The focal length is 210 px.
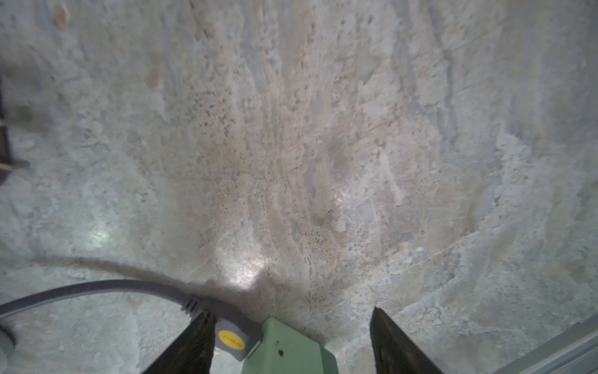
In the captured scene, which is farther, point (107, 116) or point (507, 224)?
point (507, 224)

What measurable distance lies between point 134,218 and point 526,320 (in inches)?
9.36

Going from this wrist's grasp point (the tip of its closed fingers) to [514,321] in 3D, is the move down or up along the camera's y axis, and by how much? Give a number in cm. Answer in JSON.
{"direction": "down", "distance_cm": 2.4}

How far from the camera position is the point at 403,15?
0.075m

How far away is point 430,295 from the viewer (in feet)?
0.400

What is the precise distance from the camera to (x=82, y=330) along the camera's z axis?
10.7 cm

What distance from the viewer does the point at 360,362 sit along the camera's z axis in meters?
0.135

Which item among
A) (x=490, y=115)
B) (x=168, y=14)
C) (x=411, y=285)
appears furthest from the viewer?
(x=411, y=285)

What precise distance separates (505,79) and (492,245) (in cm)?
7.8

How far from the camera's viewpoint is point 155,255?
9.7 centimetres

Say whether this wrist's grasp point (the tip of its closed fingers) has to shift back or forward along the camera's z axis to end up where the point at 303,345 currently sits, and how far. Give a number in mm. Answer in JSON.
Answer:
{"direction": "forward", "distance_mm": 20}

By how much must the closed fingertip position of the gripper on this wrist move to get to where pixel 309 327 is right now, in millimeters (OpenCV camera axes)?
(11, 19, 26)

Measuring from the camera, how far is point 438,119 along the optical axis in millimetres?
89

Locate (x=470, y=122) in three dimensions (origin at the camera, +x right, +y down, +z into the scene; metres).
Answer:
(0.078, -0.031, 0.090)

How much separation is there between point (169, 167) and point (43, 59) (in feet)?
0.160

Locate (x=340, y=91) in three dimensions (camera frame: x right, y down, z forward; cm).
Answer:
(2.0, -3.9, 8.2)

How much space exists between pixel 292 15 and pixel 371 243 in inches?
3.78

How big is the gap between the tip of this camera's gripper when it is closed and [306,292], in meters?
0.019

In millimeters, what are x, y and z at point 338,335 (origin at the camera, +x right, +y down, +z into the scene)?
(29, 77, 125)

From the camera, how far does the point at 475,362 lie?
5.79 inches

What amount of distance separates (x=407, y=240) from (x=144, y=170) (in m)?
0.125

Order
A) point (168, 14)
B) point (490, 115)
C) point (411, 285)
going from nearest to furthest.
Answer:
point (168, 14)
point (490, 115)
point (411, 285)

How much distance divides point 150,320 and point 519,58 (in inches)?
7.86

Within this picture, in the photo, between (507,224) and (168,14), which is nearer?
(168,14)

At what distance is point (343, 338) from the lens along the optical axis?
127mm

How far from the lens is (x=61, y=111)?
7.6 cm

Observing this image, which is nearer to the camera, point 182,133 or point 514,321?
point 182,133
